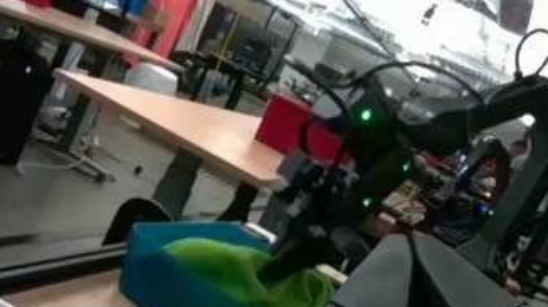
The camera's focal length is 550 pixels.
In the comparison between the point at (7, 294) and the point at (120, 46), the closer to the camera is the point at (7, 294).
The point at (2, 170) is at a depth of 324 cm.
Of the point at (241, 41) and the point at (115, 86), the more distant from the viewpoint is the point at (241, 41).
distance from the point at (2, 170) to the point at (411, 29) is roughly 364 cm
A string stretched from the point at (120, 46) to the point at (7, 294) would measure 303 cm.
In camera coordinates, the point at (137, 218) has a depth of 74 cm.
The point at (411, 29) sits 518 cm from the camera.
